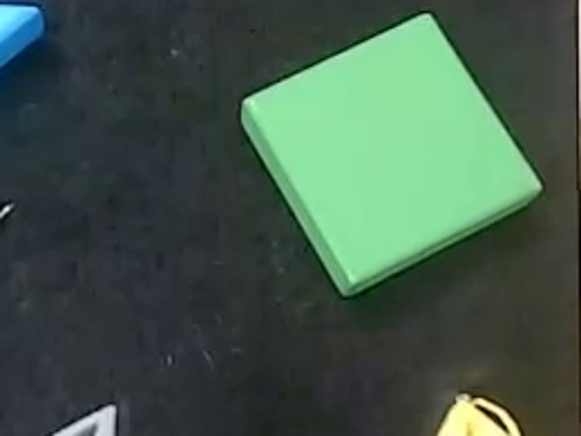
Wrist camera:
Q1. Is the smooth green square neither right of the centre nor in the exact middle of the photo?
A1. no

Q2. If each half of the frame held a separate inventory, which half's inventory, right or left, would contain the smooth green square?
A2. right

